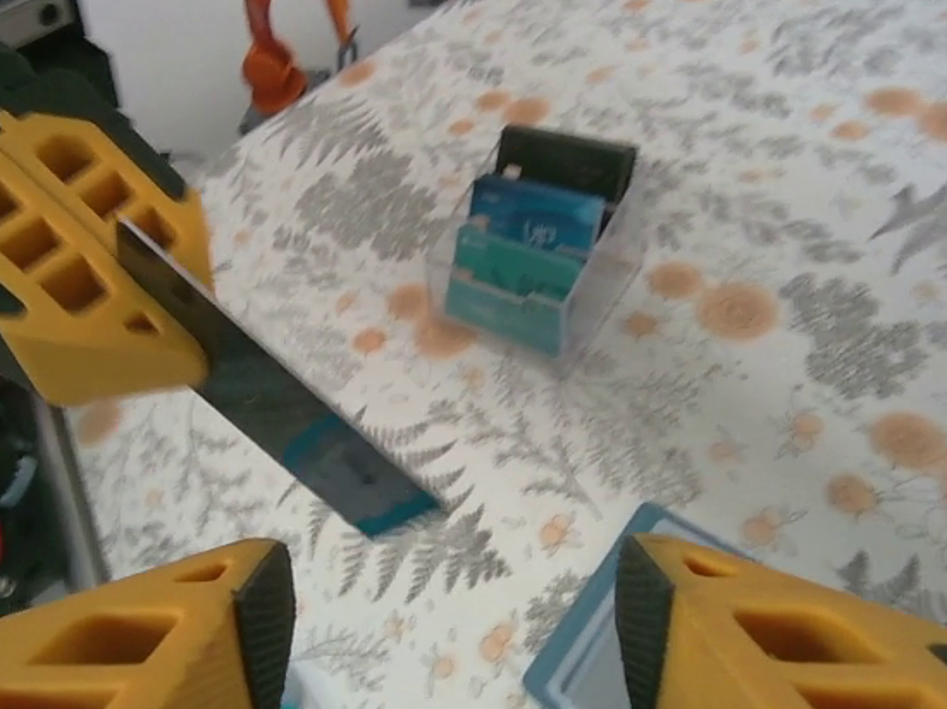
(1) Looking at the picture, what's the actual width of the card at [546, 217]?
Options: 0.010 metres | 0.067 metres | 0.036 metres | 0.019 metres
Solution: 0.036 metres
(2) Please tell me the depth of the card at [546, 217] as seen from the camera.
Options: 0.402 metres | 0.625 metres
Solution: 0.402 metres
